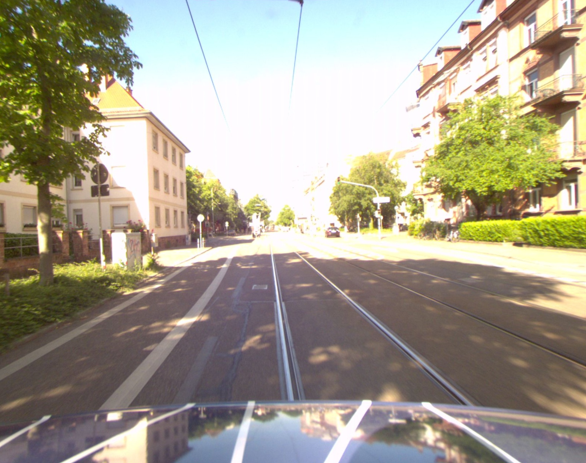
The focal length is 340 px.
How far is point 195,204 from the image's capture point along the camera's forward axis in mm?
57075

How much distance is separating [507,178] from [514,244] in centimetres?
347

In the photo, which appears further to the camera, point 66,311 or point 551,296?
point 551,296

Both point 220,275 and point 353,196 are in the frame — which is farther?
point 353,196

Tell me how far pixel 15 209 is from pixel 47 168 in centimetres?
1609

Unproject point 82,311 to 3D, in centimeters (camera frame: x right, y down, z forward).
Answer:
(-438, 165, 655)

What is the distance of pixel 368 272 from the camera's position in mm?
12980

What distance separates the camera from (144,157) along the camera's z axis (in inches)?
937

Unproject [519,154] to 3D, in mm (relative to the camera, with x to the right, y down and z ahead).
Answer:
(11936, -4169, 20067)

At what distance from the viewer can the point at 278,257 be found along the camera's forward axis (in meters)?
19.7

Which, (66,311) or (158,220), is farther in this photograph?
(158,220)

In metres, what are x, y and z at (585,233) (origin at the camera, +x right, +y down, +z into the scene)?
(10.49, 0.06, 13.93)

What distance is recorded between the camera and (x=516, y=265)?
13944mm

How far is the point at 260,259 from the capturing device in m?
18.5

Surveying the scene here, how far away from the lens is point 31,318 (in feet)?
16.9

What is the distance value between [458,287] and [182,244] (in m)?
28.1

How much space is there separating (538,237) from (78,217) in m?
27.9

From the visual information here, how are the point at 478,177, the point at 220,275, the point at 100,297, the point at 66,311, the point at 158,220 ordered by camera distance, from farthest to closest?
the point at 158,220 > the point at 478,177 > the point at 220,275 > the point at 100,297 > the point at 66,311

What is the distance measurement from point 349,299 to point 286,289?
6.60ft

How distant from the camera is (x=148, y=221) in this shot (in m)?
23.9

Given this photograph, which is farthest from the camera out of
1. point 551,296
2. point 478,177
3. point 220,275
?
point 478,177

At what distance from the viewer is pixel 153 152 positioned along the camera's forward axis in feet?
82.7

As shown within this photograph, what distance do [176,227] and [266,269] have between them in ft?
64.7
